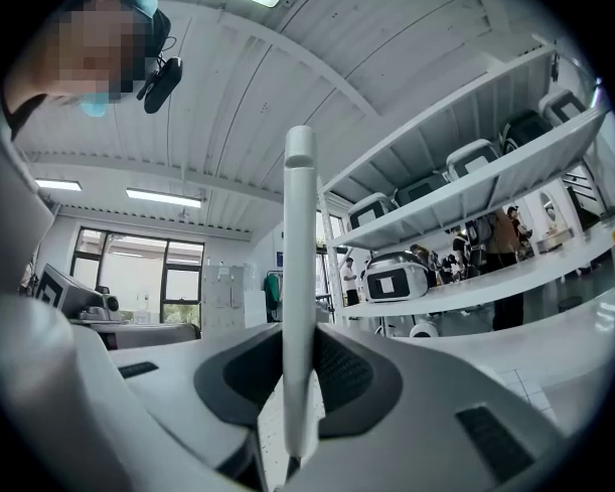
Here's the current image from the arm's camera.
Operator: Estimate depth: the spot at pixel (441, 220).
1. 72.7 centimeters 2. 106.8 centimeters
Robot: 1.
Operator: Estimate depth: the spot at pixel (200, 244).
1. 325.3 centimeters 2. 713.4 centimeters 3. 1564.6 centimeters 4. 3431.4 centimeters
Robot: 1.
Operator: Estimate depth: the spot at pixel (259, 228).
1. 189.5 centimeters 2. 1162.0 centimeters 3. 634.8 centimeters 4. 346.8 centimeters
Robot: 4.
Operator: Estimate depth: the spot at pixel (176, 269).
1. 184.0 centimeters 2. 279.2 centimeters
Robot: 2.
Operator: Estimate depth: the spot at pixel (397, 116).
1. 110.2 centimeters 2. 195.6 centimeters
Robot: 1.
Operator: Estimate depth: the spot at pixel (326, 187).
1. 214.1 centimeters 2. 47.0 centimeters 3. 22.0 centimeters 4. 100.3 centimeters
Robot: 4.
